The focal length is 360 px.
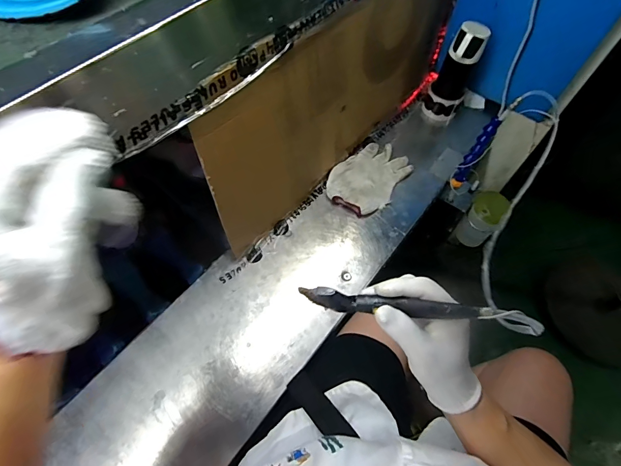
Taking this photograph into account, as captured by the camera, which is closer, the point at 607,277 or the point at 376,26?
the point at 376,26

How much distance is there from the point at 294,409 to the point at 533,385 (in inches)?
14.44

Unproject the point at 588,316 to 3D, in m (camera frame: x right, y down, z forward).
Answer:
(0.835, 0.252, 1.096)

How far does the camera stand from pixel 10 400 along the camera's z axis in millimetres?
234

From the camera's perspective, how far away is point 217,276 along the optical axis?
0.639m

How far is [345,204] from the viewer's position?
0.713m

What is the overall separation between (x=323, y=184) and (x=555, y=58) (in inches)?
21.14

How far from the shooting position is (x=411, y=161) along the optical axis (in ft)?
2.605

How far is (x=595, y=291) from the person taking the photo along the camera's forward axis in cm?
107.8

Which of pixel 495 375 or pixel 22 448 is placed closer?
pixel 22 448

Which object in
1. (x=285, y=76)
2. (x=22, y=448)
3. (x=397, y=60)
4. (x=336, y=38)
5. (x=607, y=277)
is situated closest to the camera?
(x=22, y=448)

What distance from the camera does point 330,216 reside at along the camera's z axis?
2.336ft

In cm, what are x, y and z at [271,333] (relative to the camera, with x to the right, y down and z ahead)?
(-6.3, 16.3, 58.6)

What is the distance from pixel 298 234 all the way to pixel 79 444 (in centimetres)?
45.3

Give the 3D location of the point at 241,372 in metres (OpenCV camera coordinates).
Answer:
(-0.105, 0.214, 0.558)

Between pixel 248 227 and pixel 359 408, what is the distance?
13.45 inches

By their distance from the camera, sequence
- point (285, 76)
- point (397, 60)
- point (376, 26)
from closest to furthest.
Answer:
point (285, 76) < point (376, 26) < point (397, 60)

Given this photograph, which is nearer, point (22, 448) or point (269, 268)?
point (22, 448)

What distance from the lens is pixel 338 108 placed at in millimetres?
644

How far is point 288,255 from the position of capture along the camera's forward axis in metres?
0.666

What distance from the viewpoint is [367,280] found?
63.8 centimetres

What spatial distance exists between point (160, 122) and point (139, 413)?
0.414 meters

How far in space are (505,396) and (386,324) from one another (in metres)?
0.369
